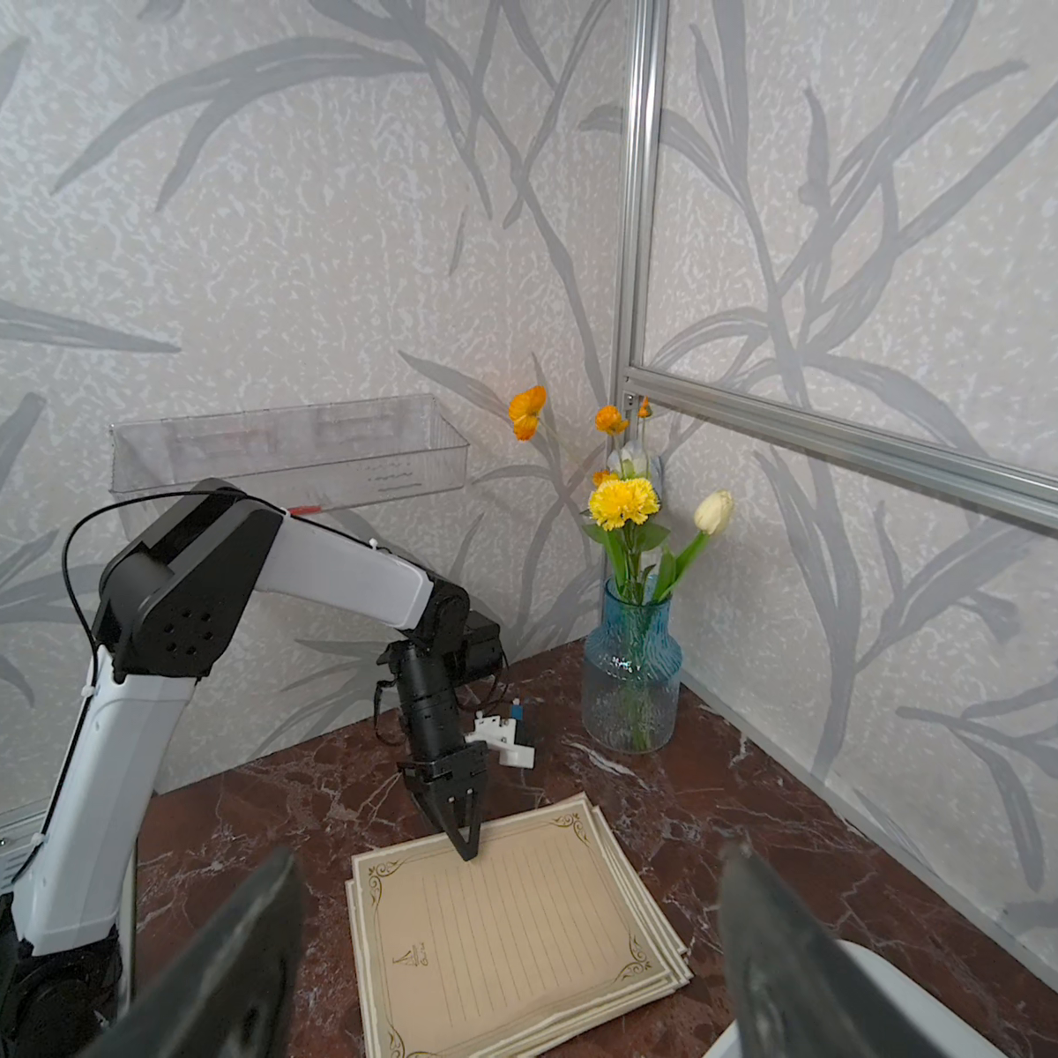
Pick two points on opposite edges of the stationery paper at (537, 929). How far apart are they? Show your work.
Physical size ≈ 28.2 cm
Edge pixels: (358, 978), (651, 899)
Apparent size = √((651 − 358)² + (978 − 899)²) = 303 px
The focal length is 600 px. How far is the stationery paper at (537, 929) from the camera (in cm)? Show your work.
Distance from the camera = focal length × physical size / apparent size = 600 × 28.2 / 303 = 55.8 cm
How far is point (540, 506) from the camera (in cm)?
90.0
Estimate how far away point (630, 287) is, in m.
0.810
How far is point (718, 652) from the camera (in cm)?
84.5
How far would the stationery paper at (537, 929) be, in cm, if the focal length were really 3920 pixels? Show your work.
Distance from the camera = focal length × physical size / apparent size = 3920 × 28.2 / 303 = 364.8 cm
